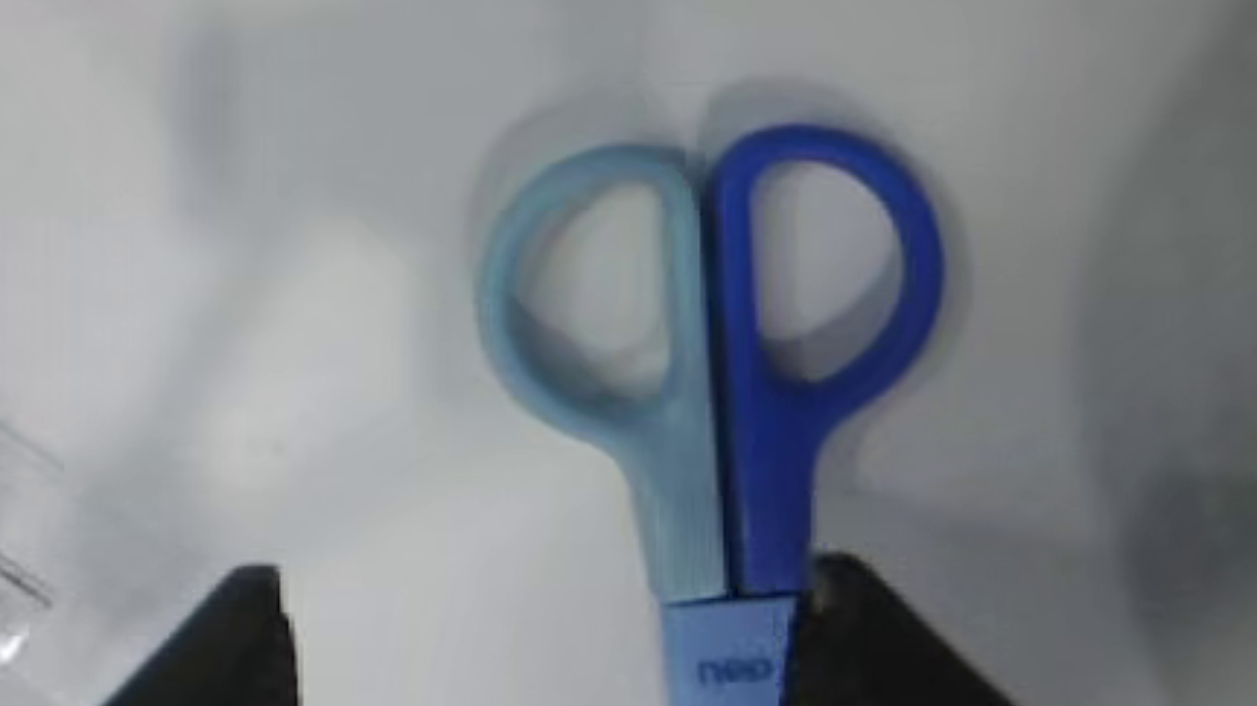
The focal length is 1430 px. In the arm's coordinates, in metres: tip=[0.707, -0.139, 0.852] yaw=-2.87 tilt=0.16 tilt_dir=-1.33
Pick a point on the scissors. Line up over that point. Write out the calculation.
Scissors: at (715, 389)
Spot straight below the gripper: (525, 415)
Offset right in the picture ≈ 0.022 m
Offset up in the picture ≈ 0.002 m
Picture right, in the arm's axes = (cos(yaw), sin(yaw)) = (cos(-2.87), sin(-2.87)) = (-0.963, -0.268)
Picture up, in the arm's axes = (-sin(yaw), cos(yaw)) = (0.268, -0.963)
Move = offset right × picture right + offset up × picture up = 0.022 × (-0.963, -0.268) + 0.002 × (0.268, -0.963) = (-0.021, -0.008) m
Goal = tip + move = (0.707, -0.139) + (-0.021, -0.008) = (0.686, -0.147) m
Length of the move = √((-0.021)² + (-0.008)²) = 0.022 m
Already lined up (within 0.02 m)? 0.022 ≥ 0.02, so no
